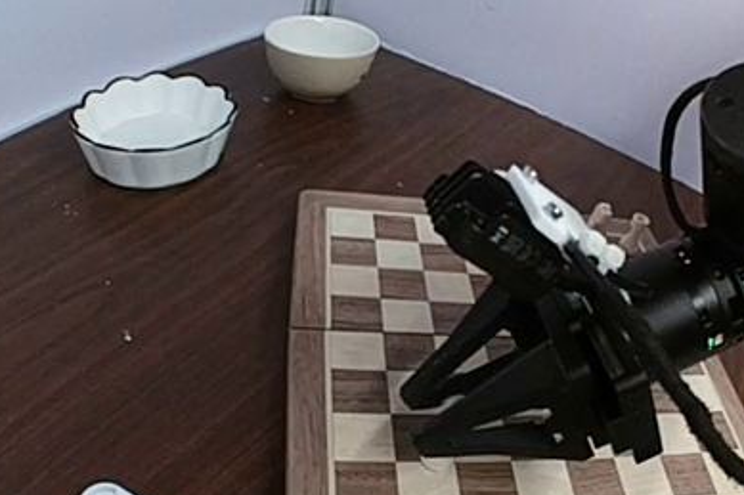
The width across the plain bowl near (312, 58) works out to 0.100 metres.
